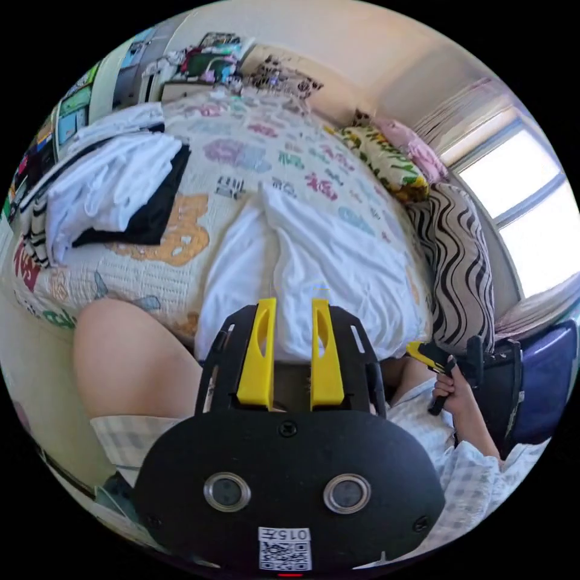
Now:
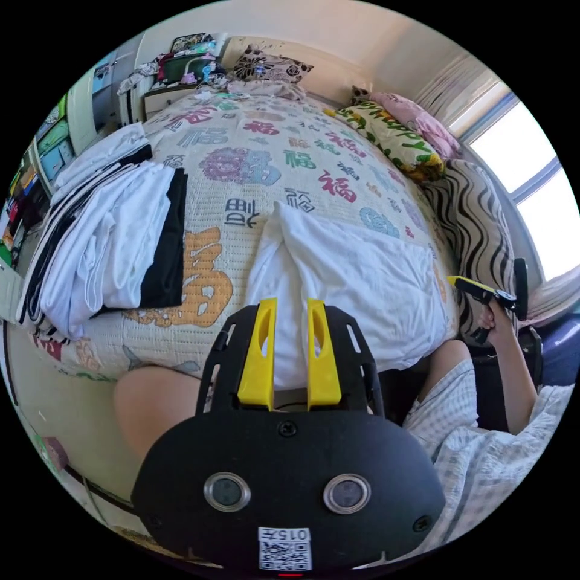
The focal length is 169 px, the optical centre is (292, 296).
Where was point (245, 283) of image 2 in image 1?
[221, 238]
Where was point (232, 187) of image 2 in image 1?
[226, 168]
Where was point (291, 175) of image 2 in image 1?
[280, 169]
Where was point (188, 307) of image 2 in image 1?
[165, 248]
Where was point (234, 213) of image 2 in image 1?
[224, 187]
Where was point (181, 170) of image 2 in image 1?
[187, 146]
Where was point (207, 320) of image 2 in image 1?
[179, 261]
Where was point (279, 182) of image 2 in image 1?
[268, 172]
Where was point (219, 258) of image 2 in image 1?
[202, 217]
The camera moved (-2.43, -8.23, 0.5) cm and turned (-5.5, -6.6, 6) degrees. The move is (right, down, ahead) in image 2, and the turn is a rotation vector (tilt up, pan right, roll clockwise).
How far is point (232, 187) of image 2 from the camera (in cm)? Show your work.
In image 1: (226, 168)
Lens distortion: too large to triangulate
Depth ≈ 27.7 cm
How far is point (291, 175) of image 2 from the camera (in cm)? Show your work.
In image 1: (280, 169)
Lens distortion: too large to triangulate
Depth ≈ 33.6 cm
